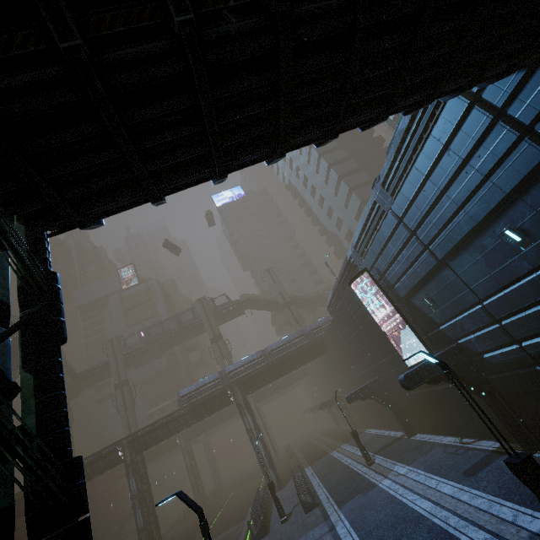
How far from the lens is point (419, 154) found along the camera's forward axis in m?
11.2

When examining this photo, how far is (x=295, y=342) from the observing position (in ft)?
116

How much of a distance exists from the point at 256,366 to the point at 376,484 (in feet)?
62.2

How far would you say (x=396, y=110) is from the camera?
638 centimetres

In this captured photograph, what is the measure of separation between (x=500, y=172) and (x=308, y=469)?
34.3m

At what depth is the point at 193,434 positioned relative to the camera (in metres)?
48.5

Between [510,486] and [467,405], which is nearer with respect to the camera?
[510,486]

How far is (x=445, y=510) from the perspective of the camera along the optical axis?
1109 cm

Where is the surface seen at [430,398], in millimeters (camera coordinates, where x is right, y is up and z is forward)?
(10697, -8563, 17969)

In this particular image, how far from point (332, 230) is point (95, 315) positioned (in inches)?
2435

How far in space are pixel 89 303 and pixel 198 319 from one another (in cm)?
3761

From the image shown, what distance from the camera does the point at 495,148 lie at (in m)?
8.59

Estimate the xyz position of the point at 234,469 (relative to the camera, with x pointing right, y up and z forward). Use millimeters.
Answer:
(-9913, -56492, 76438)

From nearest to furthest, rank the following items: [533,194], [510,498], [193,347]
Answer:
1. [533,194]
2. [510,498]
3. [193,347]

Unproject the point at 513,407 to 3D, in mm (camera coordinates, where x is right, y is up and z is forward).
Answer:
(10882, -6167, 12070)

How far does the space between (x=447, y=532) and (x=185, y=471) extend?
88.3 m

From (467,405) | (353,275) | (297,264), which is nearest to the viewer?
(467,405)

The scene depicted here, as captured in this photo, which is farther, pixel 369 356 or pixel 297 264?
pixel 297 264

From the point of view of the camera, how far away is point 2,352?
415 cm

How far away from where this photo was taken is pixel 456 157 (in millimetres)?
9828

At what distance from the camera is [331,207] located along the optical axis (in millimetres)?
49781

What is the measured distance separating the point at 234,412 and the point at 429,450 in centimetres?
3921

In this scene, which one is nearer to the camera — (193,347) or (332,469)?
(332,469)
